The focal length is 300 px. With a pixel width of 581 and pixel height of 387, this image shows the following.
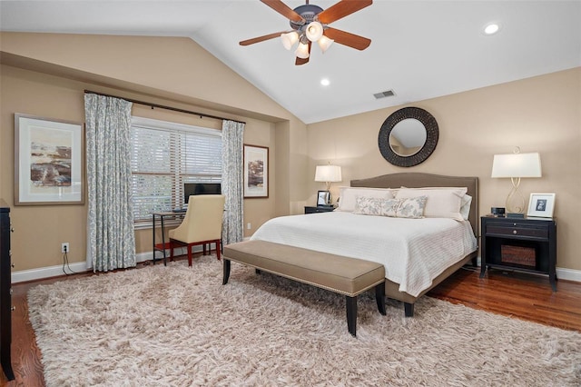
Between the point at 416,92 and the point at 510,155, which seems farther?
the point at 416,92

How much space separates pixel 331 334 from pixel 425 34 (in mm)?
3379

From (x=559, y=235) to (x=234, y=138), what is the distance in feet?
15.7

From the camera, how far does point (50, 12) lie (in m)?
2.83

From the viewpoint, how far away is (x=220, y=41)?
4.32m

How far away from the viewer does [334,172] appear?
5355 millimetres

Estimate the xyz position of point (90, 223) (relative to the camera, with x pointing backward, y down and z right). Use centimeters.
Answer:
(-374, 37, -253)

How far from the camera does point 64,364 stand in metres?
1.78

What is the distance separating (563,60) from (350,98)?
2.66 m

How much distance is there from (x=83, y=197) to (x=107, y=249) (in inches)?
28.6

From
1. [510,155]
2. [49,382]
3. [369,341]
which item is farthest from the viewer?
[510,155]

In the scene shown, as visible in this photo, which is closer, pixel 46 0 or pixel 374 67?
pixel 46 0

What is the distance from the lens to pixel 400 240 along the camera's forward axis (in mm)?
2436

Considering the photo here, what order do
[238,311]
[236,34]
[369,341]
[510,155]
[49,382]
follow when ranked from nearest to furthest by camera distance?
[49,382], [369,341], [238,311], [510,155], [236,34]

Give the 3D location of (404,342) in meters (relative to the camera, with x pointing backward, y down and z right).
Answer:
(-2.01, 1.01, 0.77)

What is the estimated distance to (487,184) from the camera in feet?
13.0

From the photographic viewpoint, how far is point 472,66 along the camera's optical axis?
147 inches

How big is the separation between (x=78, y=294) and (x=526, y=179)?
519 cm

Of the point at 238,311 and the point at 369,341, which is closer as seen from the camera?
the point at 369,341

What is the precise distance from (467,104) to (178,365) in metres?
4.55

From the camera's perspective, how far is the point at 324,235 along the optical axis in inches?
115

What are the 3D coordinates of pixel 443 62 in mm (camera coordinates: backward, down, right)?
(-3781, -1673, 1951)

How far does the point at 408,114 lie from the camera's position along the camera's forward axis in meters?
4.67
